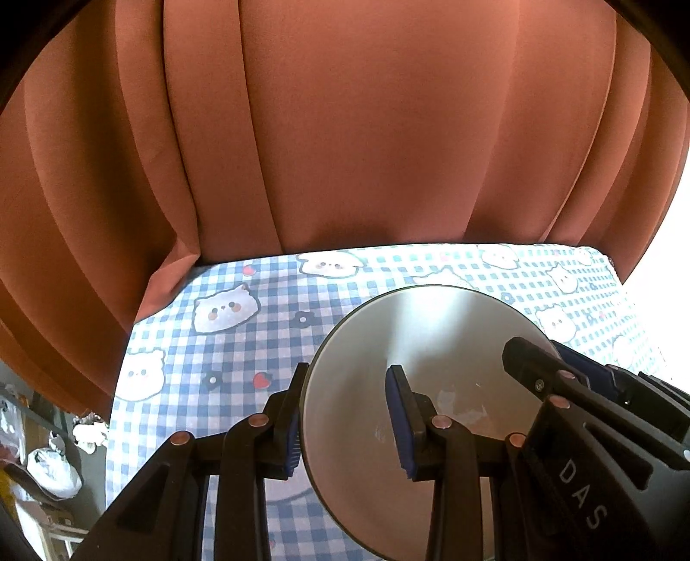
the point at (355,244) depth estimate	46 centimeters
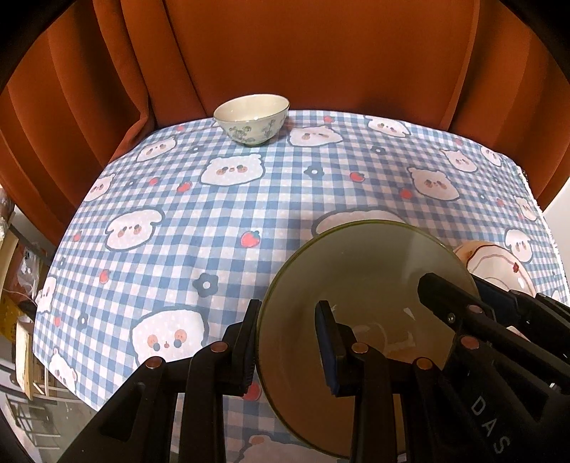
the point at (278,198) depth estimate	29 centimeters
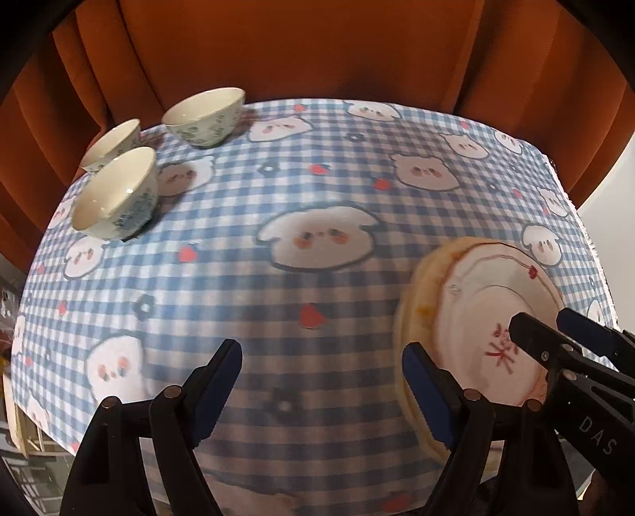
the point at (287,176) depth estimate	28 centimeters
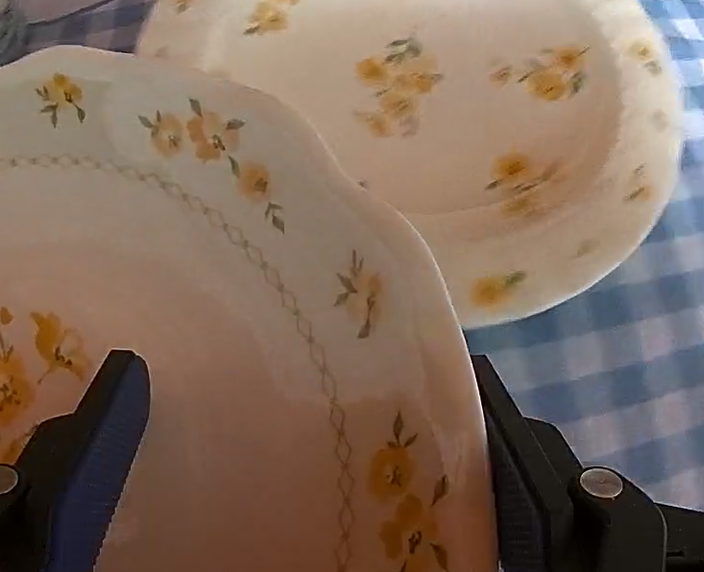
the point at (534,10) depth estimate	23 centimeters
